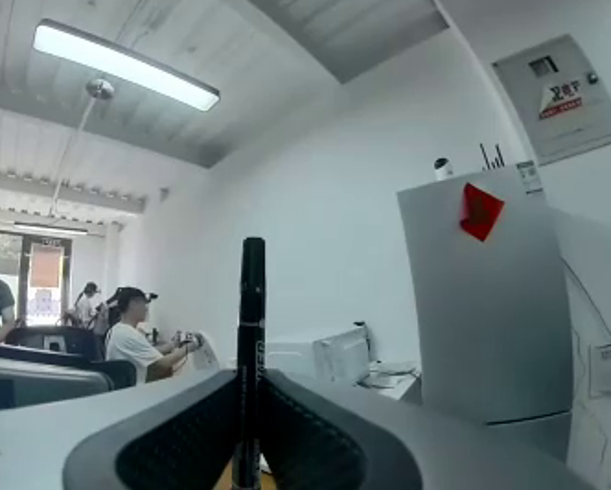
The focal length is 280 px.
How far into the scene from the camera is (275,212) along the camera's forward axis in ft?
6.99

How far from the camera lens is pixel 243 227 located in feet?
7.66

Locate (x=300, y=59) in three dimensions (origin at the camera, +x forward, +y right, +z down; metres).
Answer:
(1.617, 0.007, -1.203)

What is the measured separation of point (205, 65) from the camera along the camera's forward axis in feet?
5.57

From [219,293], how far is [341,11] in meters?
2.39

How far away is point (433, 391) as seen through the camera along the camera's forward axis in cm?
84.7

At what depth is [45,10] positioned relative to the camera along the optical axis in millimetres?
865

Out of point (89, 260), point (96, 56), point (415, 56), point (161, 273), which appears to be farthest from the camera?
point (89, 260)

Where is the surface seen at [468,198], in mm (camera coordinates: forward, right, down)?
(886, 548, -151)

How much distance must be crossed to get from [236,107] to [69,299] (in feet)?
13.81

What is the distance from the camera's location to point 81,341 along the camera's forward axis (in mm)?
634

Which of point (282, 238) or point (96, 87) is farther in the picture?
point (282, 238)

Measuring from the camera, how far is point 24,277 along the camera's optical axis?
3.15 meters

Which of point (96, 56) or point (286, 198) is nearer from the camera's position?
point (96, 56)

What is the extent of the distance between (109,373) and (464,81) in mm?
2119

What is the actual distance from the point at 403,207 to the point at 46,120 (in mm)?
2590

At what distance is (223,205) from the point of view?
99.96 inches
